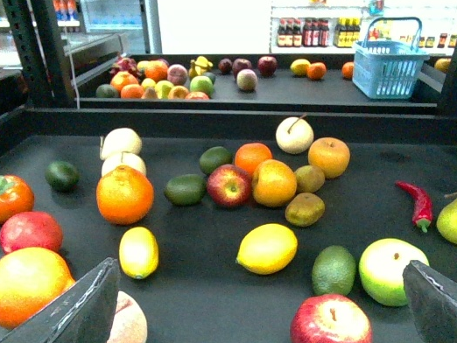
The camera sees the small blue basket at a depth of 119.4 centimetres.
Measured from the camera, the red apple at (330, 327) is 35.2 centimetres away.
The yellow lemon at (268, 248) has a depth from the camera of 49.9 centimetres.
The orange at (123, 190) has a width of 9.8 centimetres.
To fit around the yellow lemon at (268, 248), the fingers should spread 7.4 centimetres.
